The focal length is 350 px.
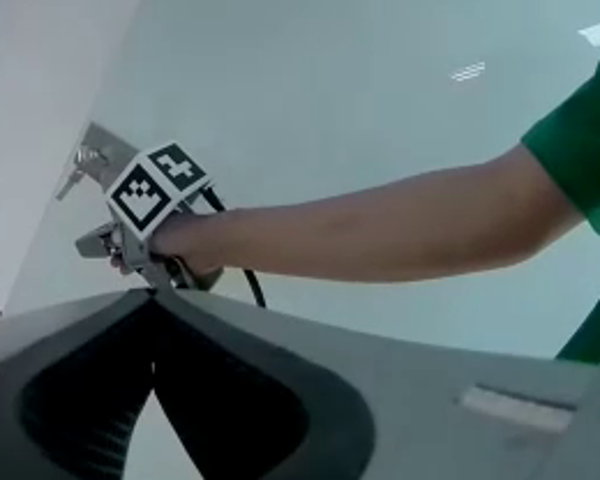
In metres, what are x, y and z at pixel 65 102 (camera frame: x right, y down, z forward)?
(-0.680, -0.386, 0.815)

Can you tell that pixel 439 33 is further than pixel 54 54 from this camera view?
No

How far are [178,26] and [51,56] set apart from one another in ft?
2.13

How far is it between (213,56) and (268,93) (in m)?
0.15

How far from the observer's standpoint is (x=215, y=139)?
1.938 feet

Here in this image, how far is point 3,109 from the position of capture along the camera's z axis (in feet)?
3.25

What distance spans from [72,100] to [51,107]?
0.410 feet

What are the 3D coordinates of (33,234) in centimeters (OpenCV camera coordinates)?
(-79.4, 3.3, 88.0)

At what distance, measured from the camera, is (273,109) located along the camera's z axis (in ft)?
1.80

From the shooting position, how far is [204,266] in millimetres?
334

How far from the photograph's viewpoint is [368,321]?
0.51 m

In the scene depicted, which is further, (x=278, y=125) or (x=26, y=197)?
(x=26, y=197)

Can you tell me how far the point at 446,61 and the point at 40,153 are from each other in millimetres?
1099

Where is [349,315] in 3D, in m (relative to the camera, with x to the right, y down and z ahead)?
(0.068, 0.101, 0.520)

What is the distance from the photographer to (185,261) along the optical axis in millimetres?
337

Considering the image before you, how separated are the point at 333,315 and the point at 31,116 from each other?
113.0 centimetres

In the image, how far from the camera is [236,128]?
22.49 inches

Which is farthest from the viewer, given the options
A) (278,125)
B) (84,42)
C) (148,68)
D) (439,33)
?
(84,42)

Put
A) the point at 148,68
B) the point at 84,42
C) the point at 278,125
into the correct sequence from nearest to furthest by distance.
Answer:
the point at 278,125 < the point at 148,68 < the point at 84,42

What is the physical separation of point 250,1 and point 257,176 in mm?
332

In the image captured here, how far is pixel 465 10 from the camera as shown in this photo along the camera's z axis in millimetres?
439

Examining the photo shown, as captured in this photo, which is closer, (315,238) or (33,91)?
(315,238)

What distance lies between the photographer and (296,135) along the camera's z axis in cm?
53.6
